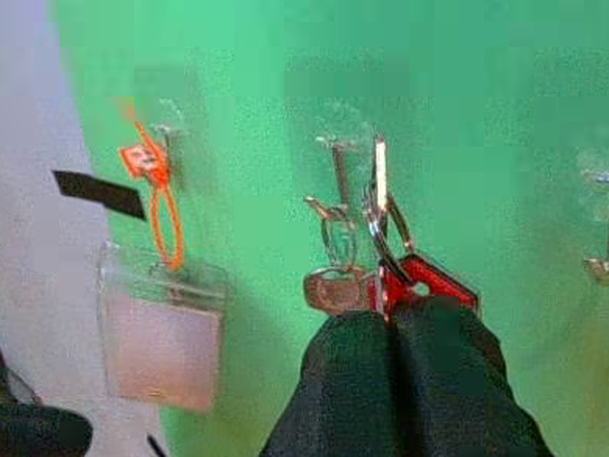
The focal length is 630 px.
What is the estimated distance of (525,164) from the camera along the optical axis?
0.410 feet

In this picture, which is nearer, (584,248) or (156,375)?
(584,248)

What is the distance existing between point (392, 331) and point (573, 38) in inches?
2.47

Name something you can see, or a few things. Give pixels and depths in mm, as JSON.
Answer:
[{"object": "small red-tagged metal keys", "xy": [408, 265], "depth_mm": 107}]

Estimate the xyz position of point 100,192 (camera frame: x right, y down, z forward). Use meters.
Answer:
(-0.091, -0.016, 0.289)

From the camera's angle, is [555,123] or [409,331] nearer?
[409,331]

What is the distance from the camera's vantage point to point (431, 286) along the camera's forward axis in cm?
10.6

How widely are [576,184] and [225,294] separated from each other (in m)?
0.151

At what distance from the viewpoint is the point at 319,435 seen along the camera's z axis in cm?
6.4

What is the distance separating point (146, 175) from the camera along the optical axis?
0.795ft

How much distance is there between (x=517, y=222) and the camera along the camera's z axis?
0.130 meters

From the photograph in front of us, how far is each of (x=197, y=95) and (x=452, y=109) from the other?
0.318ft

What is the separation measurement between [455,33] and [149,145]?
14.2 centimetres

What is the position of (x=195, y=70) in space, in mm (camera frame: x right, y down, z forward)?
(-33, -48, 200)

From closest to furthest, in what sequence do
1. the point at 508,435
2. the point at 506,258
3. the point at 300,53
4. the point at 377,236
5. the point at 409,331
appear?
the point at 508,435 → the point at 409,331 → the point at 377,236 → the point at 506,258 → the point at 300,53

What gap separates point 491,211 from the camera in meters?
0.134

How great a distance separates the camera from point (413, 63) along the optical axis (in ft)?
0.451

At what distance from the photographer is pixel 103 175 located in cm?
27.9
